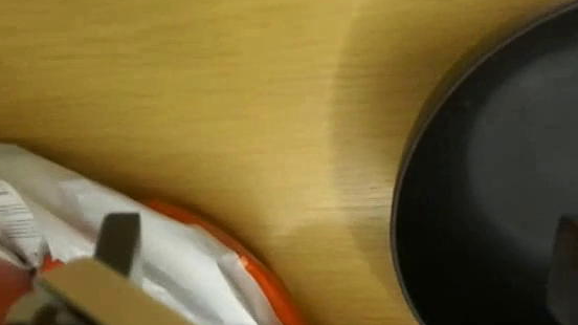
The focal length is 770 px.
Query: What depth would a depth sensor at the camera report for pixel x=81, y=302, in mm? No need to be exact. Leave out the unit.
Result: 108
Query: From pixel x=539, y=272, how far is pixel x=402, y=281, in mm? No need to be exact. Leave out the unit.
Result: 81
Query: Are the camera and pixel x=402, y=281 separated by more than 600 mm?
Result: No
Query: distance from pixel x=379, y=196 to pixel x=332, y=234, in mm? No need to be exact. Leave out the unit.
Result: 29
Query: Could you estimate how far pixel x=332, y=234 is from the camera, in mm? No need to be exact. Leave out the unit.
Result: 369
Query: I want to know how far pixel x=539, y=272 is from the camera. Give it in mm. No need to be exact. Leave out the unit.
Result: 354
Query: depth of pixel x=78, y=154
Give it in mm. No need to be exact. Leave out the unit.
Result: 353
